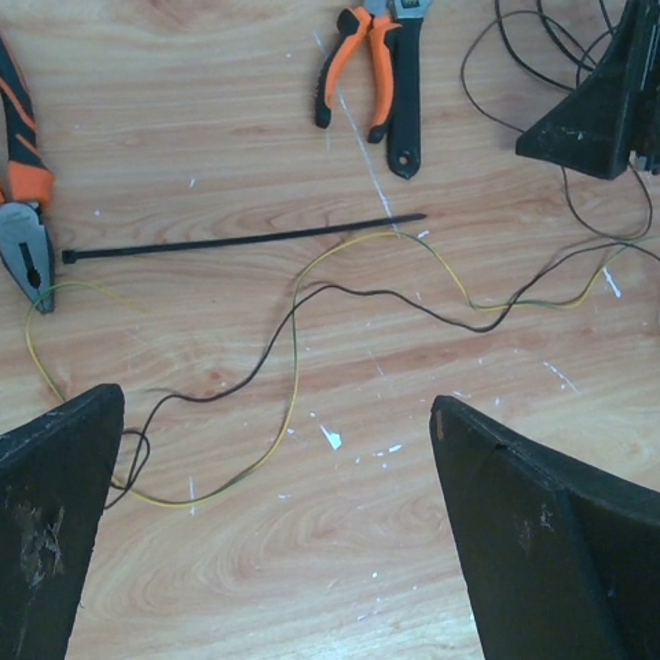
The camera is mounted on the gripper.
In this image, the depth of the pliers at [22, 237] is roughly 12 inches.
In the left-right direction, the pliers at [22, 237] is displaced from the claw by 6 inches left.
